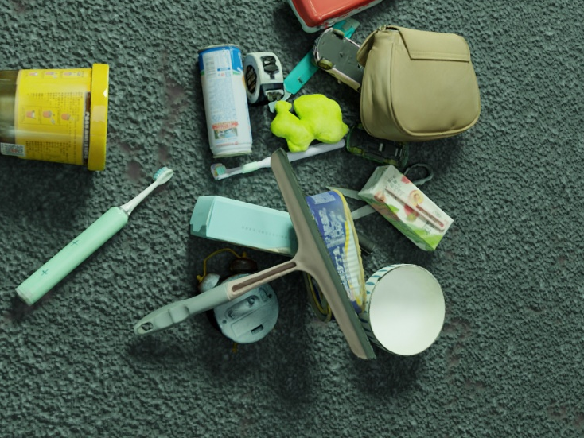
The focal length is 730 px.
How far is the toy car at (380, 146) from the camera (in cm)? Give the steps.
Endpoints: (346, 135), (408, 161)
Real span ≈ 9.0 cm
Span in pixels = √((408 - 346)² + (161 - 135)²) = 67 px
Distance = focal length × real span / span in pixels = 730 × 9.0 / 67 = 98.1 cm
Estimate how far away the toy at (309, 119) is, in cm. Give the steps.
Endpoints: (270, 126), (348, 126)
Real span ≈ 10.2 cm
Span in pixels = 348 - 270 = 78 px
Distance = focal length × real span / span in pixels = 730 × 10.2 / 78 = 95.5 cm
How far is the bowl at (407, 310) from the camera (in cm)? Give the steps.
Endpoints: (402, 263), (402, 356)
Real span ≈ 12.1 cm
Span in pixels = 356 - 263 = 93 px
Distance = focal length × real span / span in pixels = 730 × 12.1 / 93 = 95.0 cm
